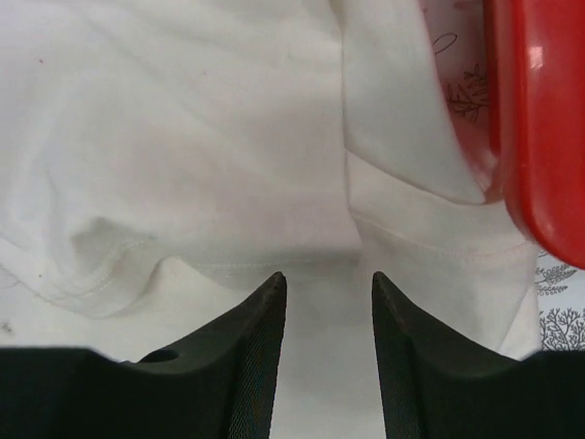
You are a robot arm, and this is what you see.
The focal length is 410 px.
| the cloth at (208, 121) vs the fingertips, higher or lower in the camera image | higher |
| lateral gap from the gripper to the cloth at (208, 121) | 5 cm to the left |
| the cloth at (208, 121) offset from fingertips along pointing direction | 5 cm |
